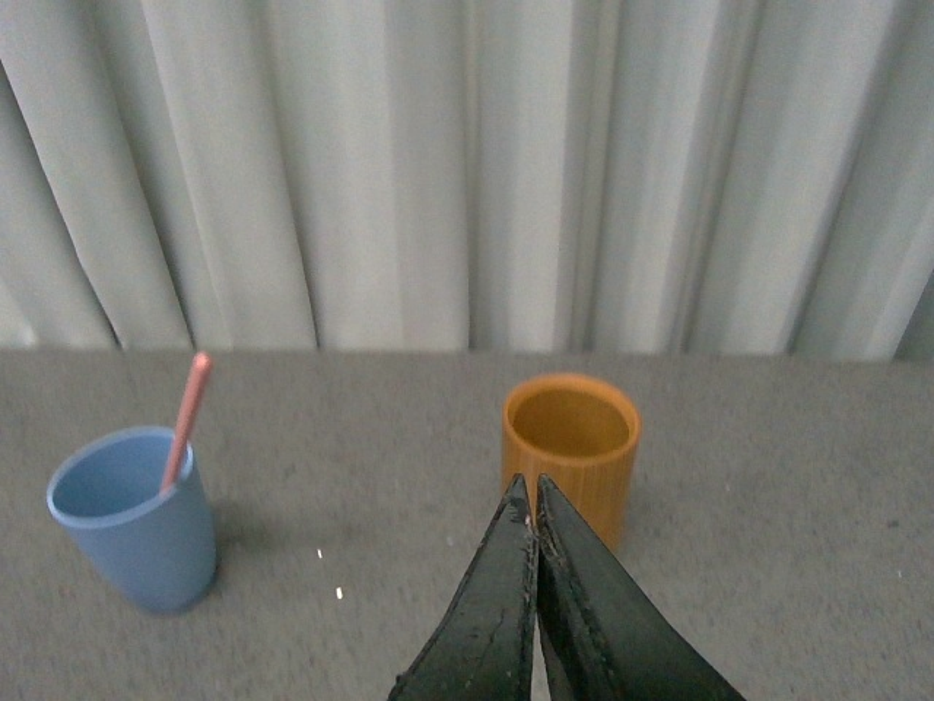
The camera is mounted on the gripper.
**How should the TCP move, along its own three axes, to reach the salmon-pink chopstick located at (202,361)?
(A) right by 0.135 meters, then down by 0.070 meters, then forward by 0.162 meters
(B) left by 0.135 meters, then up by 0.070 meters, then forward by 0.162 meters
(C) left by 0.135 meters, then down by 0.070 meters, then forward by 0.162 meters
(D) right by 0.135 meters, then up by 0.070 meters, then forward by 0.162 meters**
C

